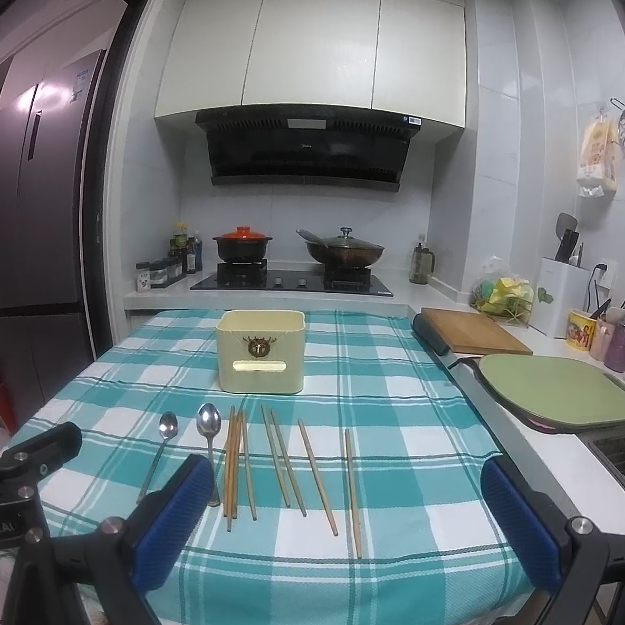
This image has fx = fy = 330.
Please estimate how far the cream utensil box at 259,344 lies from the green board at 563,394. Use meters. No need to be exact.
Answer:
0.56 m
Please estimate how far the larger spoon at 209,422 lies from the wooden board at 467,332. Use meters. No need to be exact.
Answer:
0.62 m
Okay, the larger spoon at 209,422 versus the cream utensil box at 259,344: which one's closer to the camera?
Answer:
the larger spoon
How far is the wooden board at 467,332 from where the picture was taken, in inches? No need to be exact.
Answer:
30 in
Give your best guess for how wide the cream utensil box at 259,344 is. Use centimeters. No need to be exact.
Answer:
15 cm
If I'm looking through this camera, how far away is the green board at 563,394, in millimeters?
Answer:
506 mm
